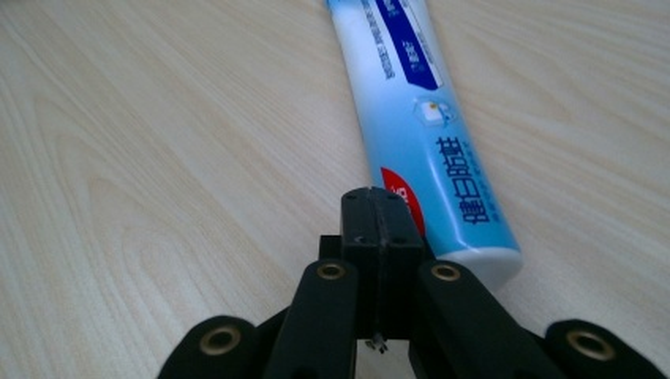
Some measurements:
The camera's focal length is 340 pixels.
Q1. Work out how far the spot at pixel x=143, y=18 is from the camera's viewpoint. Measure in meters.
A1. 0.228 m

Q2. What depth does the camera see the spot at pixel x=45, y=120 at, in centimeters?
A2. 19.1 cm

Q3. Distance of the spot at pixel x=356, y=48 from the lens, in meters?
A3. 0.155 m

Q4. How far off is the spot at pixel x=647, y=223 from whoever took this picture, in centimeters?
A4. 12.3 cm

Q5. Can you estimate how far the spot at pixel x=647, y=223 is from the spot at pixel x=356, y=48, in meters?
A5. 0.132 m

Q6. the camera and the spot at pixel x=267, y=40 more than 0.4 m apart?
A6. no

